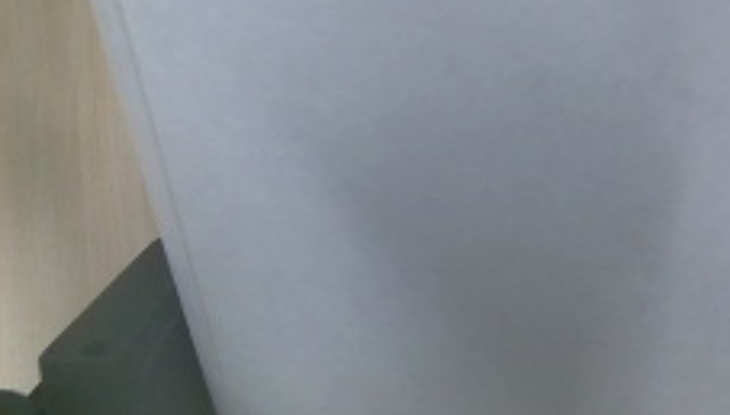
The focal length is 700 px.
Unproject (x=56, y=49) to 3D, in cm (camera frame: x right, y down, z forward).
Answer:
(-10.8, -5.5, 25.3)

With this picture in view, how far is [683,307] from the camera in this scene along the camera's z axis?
0.198ft

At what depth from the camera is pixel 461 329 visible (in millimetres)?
58

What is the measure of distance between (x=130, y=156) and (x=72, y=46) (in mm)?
63

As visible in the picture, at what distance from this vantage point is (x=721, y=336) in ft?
0.21

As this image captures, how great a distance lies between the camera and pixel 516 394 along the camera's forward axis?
60mm

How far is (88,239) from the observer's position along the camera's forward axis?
199 mm

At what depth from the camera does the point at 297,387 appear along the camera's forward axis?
0.07 metres

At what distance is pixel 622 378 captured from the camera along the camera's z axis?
0.199 feet

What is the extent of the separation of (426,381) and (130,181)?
0.17 m

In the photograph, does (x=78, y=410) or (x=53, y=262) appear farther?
(x=53, y=262)

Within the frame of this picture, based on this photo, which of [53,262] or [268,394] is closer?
[268,394]

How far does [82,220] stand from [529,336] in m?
0.17

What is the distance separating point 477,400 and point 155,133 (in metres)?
0.04

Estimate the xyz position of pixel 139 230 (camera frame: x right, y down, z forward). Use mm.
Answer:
(-62, 6, 198)

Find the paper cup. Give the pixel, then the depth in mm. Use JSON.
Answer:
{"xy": [445, 204], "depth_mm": 54}

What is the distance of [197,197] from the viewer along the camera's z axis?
63 mm

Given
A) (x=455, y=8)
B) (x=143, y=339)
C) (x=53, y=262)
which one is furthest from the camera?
(x=53, y=262)
